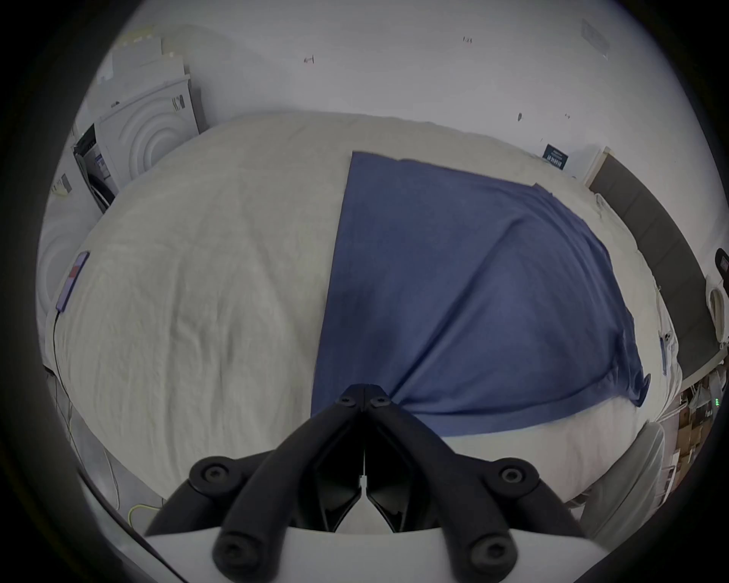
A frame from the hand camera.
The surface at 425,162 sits 40.1 cm from the camera.
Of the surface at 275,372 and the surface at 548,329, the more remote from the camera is the surface at 548,329.
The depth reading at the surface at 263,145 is 41.0 cm.
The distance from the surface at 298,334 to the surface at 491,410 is 19.6 cm.
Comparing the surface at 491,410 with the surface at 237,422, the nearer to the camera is the surface at 237,422.
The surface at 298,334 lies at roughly 18.6 cm from the camera.
